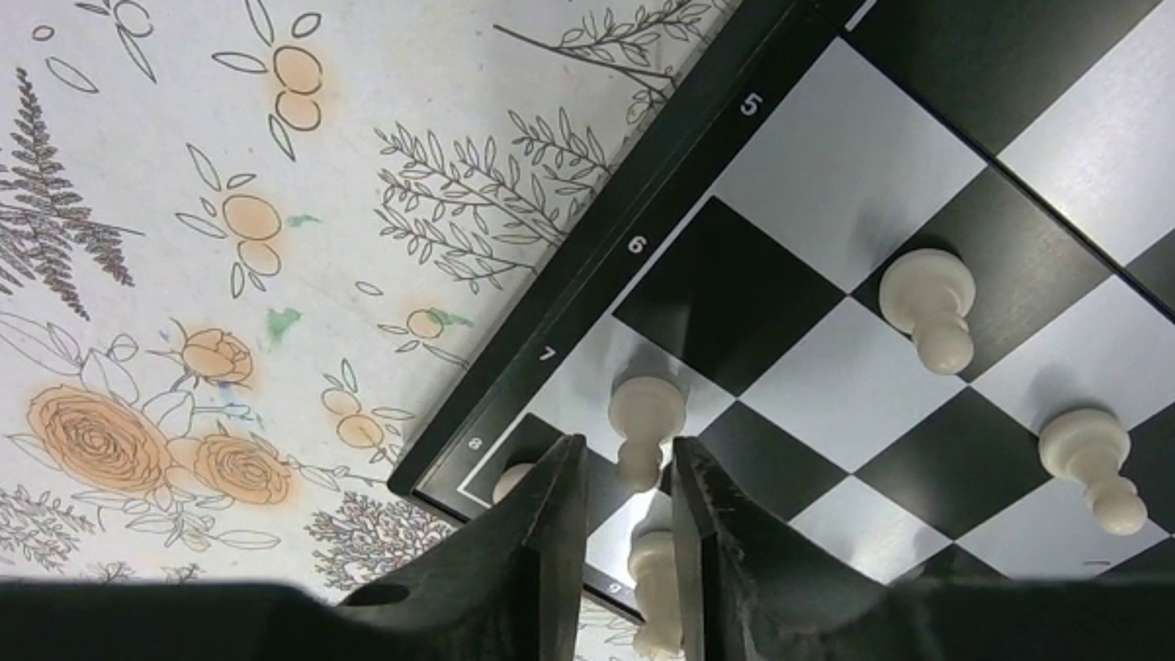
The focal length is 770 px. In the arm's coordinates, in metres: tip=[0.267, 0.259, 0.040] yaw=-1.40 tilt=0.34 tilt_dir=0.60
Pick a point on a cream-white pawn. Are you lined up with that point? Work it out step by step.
Cream-white pawn: pixel (646, 409)
Spot straight below the gripper: (624, 457)
Offset right in the picture ≈ 0.003 m
Offset up in the picture ≈ 0.007 m
Picture right, in the arm's axes = (cos(yaw), sin(yaw)) = (cos(-1.40), sin(-1.40)) = (0.170, -0.985)
Picture up, in the arm's axes = (-sin(yaw), cos(yaw)) = (0.985, 0.170)
Move = offset right * picture right + offset up * picture up = 0.003 * (0.170, -0.985) + 0.007 * (0.985, 0.170) = (0.007, -0.002) m
Target = tip + move = (0.267, 0.259) + (0.007, -0.002) = (0.274, 0.257) m
Distance to move = sqrt(0.007^2 + (-0.002)^2) = 0.007 m
Lined up (within 0.02 m)? 0.007 < 0.02, so yes
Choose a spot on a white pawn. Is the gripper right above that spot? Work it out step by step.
White pawn: pixel (927, 292)
Spot straight below the gripper: (624, 457)
Offset right in the picture ≈ 0.052 m
Offset up in the picture ≈ 0.036 m
Picture right, in the arm's axes = (cos(yaw), sin(yaw)) = (cos(-1.40), sin(-1.40)) = (0.170, -0.985)
Picture up, in the arm's axes = (-sin(yaw), cos(yaw)) = (0.985, 0.170)
Move = offset right * picture right + offset up * picture up = 0.052 * (0.170, -0.985) + 0.036 * (0.985, 0.170) = (0.044, -0.045) m
Target = tip + move = (0.267, 0.259) + (0.044, -0.045) = (0.311, 0.214) m
Distance to move = sqrt(0.044^2 + (-0.045)^2) = 0.063 m
Lined up (within 0.02 m)? 0.063 >= 0.02, so no
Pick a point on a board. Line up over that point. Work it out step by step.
Board: pixel (1023, 102)
Spot straight below the gripper: (624, 457)
Offset right in the picture ≈ 0.061 m
Offset up in the picture ≈ 0.067 m
Picture right, in the arm's axes = (cos(yaw), sin(yaw)) = (cos(-1.40), sin(-1.40)) = (0.170, -0.985)
Picture up, in the arm's axes = (-sin(yaw), cos(yaw)) = (0.985, 0.170)
Move = offset right * picture right + offset up * picture up = 0.061 * (0.170, -0.985) + 0.067 * (0.985, 0.170) = (0.076, -0.049) m
Target = tip + move = (0.267, 0.259) + (0.076, -0.049) = (0.343, 0.210) m
Distance to move = sqrt(0.076^2 + (-0.049)^2) = 0.090 m
Lined up already (within 0.02 m)? 0.090 >= 0.02, so no
